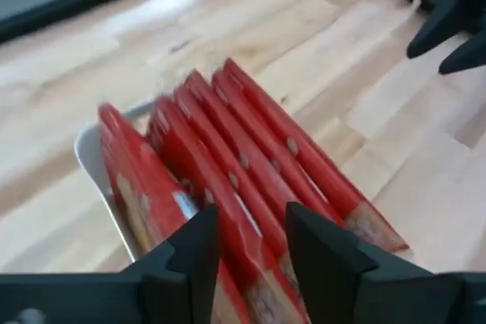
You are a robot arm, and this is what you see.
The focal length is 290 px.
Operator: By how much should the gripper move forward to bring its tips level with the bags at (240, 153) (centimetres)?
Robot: 7.2 cm.
